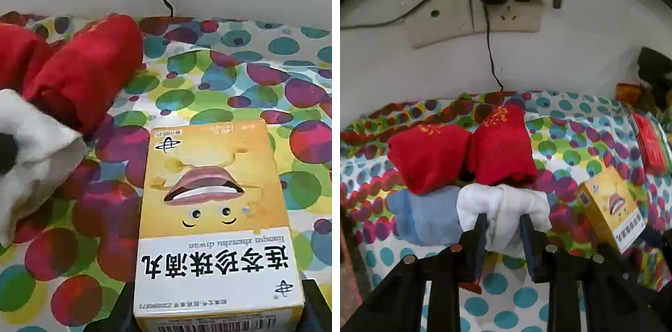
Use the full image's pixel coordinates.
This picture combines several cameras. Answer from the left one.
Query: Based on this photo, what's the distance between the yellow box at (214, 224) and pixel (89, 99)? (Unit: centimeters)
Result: Approx. 10.9 cm.
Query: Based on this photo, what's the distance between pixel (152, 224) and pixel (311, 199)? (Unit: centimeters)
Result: Approx. 7.6 cm.
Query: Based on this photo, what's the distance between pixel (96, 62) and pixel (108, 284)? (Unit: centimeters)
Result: Approx. 12.1 cm.
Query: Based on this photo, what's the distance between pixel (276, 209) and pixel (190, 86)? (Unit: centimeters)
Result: Approx. 13.6 cm.
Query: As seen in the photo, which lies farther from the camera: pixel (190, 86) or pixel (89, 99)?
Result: Pixel (190, 86).
